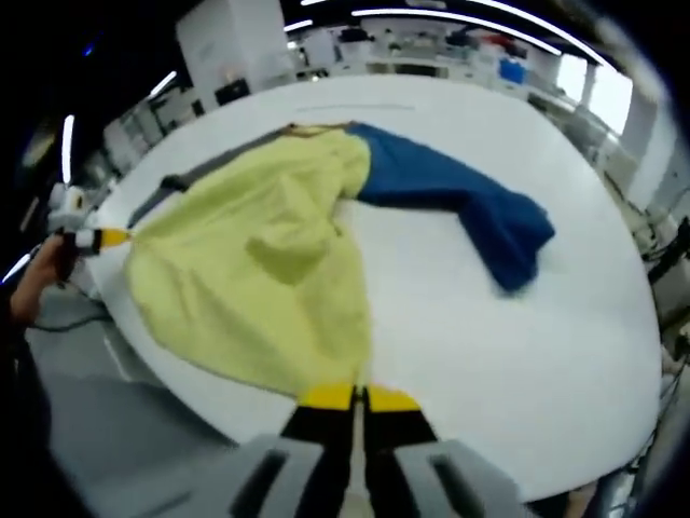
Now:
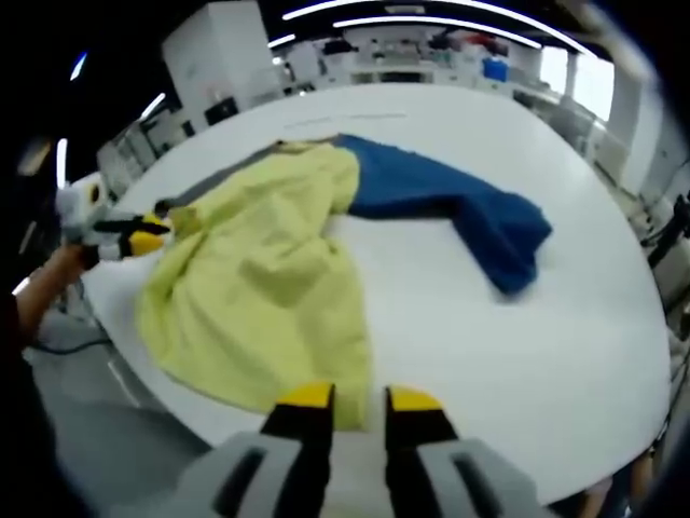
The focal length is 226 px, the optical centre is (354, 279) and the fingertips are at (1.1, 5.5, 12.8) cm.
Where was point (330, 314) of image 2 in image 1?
[333, 292]
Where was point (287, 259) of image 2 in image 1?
[293, 239]
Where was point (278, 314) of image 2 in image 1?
[282, 291]
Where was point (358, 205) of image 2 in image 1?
[367, 192]
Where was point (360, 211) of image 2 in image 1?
[368, 198]
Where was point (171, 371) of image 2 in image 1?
[171, 346]
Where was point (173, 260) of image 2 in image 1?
[178, 235]
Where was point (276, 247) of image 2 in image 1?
[283, 227]
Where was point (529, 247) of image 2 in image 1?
[532, 248]
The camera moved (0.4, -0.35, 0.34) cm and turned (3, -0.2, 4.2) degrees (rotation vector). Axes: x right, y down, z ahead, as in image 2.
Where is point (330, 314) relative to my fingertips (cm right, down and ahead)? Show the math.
In image 1: (333, 292)
Lens distortion: small
Without the rotation = (333, 292) rotated by (-3, 0.2, -4.2) degrees = (335, 305)
Disparity in y = 305 - 314 = -9 px, too small to triangulate
Depth by eye ≈ 14.7 cm
Right of the camera = (x - centre x) * depth / focal length = (330 - 354) * 14.7 / 226 = -1.6 cm
Down from the camera = (y - centre y) * depth / focal length = (314 - 279) * 14.7 / 226 = 2.3 cm
Offset = (right, down, depth) - fingertips = (-1.6, 2.3, 14.7) - (1.1, 5.5, 12.8) = (-2.7, -3.2, 1.9) cm
Is that point where the fingertips would close? no
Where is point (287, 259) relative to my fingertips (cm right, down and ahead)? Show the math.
In image 1: (293, 239)
Lens distortion: small
Without the rotation = (293, 239) rotated by (-3, 0.2, -4.2) degrees = (292, 256)
Disparity in x = 292 - 287 = 5 px, too small to triangulate
Depth by eye ≈ 16.1 cm
Right of the camera ≈ -5.0 cm
Down from the camera ≈ -1.5 cm
Offset = (right, down, depth) - fingertips = (-5.0, -1.5, 16.1) - (1.1, 5.5, 12.8) = (-6.1, -7.0, 3.3) cm
Is that point where the fingertips would close? no
